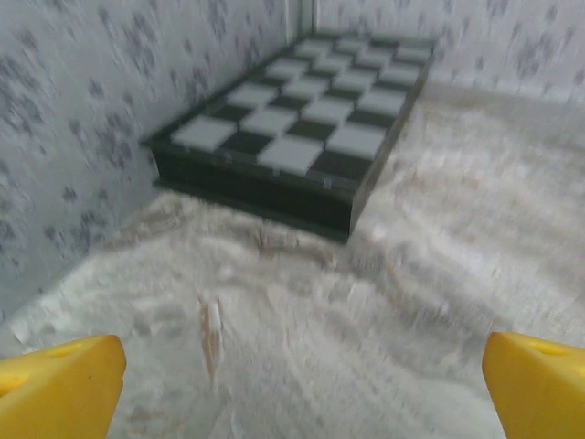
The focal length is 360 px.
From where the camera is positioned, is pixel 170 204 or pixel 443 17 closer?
pixel 170 204

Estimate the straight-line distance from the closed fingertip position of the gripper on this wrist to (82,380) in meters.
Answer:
0.050

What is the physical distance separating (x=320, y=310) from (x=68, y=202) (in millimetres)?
219

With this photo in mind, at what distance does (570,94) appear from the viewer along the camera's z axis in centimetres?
45.0

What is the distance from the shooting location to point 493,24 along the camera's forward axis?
44.7 centimetres

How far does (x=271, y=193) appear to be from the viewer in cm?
26.5

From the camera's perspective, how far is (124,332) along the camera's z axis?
212 millimetres

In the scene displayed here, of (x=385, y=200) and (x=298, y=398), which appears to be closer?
(x=298, y=398)

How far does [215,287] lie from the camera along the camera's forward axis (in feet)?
0.771

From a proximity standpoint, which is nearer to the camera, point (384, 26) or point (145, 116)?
point (145, 116)

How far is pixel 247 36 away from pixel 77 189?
0.279m

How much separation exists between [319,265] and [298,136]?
0.111 m

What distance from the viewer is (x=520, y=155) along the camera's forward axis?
0.343 metres

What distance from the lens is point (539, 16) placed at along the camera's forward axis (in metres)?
0.423

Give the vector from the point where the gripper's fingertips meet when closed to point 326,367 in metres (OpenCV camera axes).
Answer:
(0.015, 0.045, 0.101)

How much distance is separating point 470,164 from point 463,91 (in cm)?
16.7

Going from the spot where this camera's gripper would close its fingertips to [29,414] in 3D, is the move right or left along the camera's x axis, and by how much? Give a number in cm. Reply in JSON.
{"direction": "left", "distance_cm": 4.9}

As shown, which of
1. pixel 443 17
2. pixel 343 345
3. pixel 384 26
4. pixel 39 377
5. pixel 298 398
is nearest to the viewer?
pixel 39 377

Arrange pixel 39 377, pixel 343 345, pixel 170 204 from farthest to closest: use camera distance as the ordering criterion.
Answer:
pixel 170 204
pixel 343 345
pixel 39 377

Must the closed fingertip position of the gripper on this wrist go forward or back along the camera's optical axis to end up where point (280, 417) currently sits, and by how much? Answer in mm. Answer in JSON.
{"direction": "forward", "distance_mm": 83}

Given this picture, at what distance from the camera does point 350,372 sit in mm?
192

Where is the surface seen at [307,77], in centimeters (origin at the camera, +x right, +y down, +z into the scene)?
(1.2, -15.5, 38.7)

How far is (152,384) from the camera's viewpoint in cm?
18.9

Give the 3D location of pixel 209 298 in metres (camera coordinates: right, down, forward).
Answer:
(-0.055, 0.050, 0.228)

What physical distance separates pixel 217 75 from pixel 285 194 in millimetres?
227

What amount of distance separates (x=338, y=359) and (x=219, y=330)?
71 mm

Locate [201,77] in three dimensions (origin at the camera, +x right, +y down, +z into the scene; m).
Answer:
(-0.103, -0.155, 0.387)
